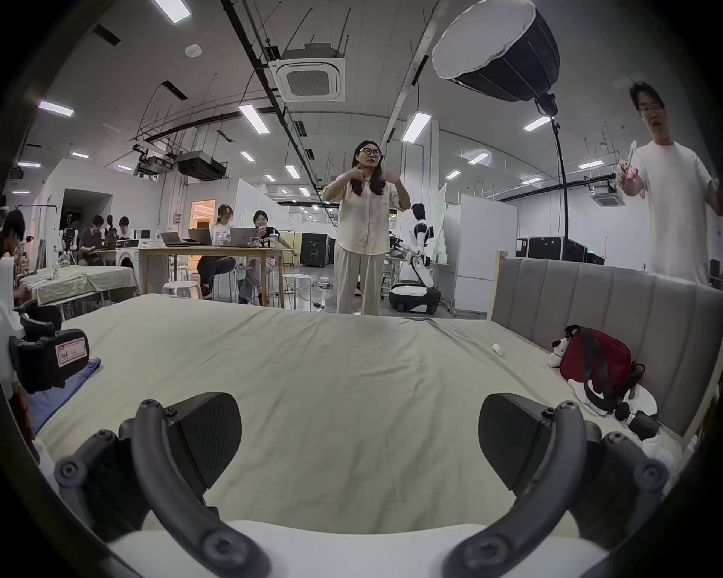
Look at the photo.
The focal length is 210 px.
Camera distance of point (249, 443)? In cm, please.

23.3 cm

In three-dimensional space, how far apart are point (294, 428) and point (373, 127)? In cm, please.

696.9 cm

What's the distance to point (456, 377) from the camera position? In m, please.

0.473 m

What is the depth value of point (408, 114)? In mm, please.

4490 mm

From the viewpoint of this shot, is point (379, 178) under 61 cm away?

Nope

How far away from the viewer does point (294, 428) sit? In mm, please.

288 mm

